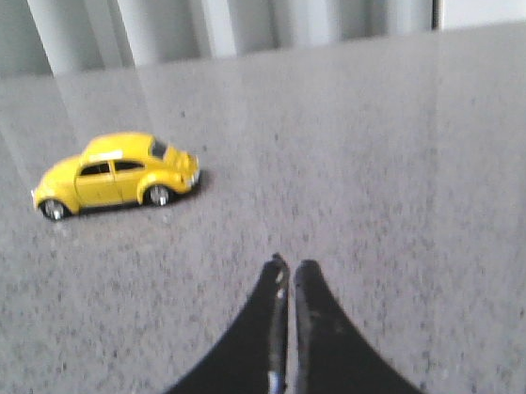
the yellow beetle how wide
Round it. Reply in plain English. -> The width of the yellow beetle is 5 centimetres.
